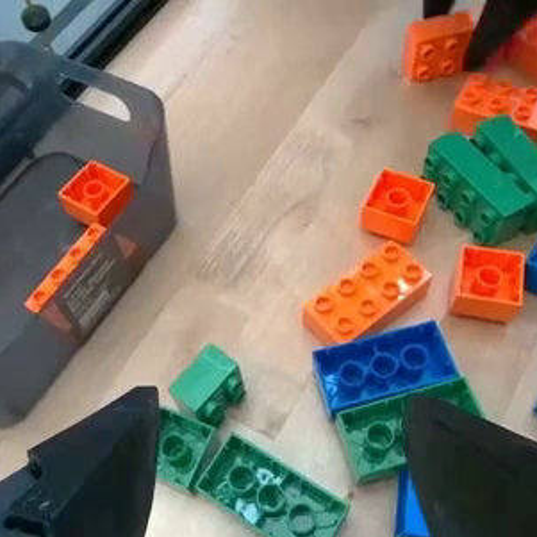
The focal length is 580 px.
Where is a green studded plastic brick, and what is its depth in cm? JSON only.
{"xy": [204, 389], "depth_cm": 28.4}
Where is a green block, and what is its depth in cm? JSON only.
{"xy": [486, 202], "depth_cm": 31.4}
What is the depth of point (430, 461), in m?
0.094
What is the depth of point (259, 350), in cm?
32.4
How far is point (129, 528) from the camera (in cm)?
8.6
